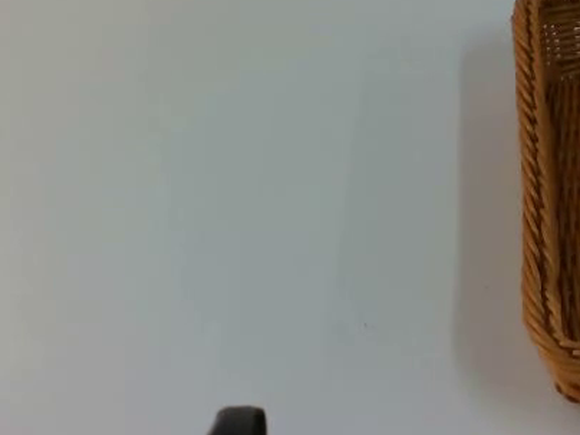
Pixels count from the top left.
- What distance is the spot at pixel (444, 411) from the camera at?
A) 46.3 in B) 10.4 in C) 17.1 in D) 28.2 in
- C
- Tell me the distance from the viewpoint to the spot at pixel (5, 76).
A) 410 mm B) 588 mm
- B
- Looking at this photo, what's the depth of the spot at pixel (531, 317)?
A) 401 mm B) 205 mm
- A
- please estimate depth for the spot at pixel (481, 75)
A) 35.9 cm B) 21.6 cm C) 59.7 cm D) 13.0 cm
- C
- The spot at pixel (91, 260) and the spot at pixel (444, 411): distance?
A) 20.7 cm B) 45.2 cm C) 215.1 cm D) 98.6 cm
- A
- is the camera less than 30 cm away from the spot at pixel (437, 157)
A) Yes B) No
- B
